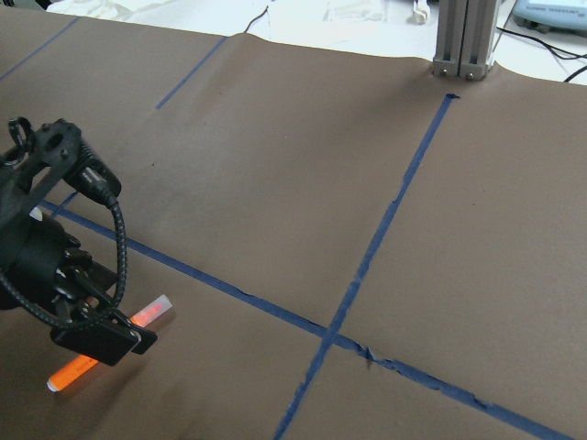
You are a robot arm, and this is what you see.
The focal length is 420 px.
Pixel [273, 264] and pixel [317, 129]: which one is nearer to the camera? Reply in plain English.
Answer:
Out of pixel [273, 264] and pixel [317, 129], closest to the camera is pixel [273, 264].
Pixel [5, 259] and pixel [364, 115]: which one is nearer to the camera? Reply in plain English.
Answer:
Out of pixel [5, 259] and pixel [364, 115], closest to the camera is pixel [5, 259].
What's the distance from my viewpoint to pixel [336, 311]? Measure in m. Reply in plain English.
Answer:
In this image, the depth of pixel [336, 311] is roughly 0.390m.
